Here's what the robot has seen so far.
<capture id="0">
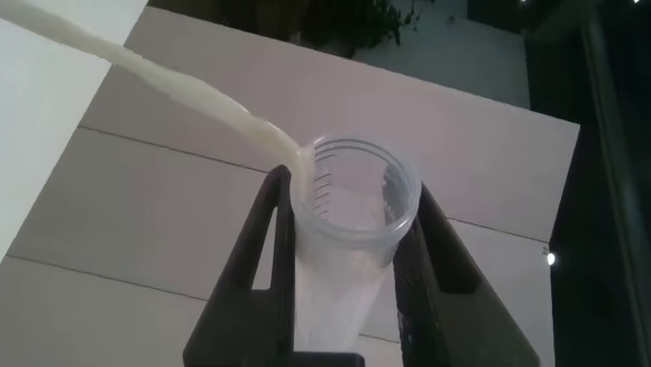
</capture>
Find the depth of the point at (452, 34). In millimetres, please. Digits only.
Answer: 3881
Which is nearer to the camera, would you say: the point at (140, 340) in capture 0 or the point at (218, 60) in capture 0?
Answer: point at (140, 340) in capture 0
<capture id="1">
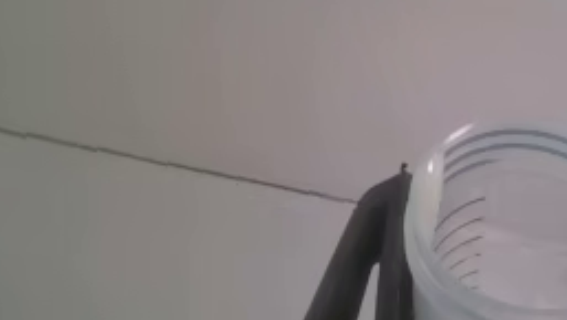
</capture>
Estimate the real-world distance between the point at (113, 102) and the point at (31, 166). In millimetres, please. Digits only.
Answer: 143
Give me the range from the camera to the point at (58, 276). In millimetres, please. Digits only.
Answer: 1035
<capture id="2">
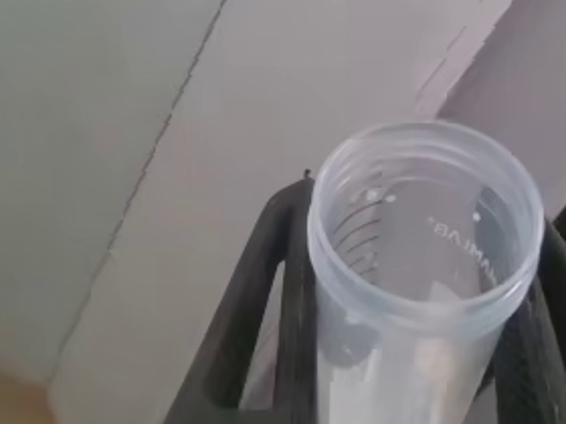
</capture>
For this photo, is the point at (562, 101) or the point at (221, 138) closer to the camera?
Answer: point at (562, 101)
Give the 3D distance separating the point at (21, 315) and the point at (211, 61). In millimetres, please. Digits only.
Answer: 664
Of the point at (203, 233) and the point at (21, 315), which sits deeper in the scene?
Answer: point at (21, 315)
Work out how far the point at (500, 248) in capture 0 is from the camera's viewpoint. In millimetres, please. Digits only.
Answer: 1132
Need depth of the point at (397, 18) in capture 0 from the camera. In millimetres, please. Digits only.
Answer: 3540
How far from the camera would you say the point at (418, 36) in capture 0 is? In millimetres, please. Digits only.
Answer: 3767
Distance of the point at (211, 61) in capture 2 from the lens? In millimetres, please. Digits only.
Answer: 1020
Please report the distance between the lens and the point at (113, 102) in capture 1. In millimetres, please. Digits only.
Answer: 1134
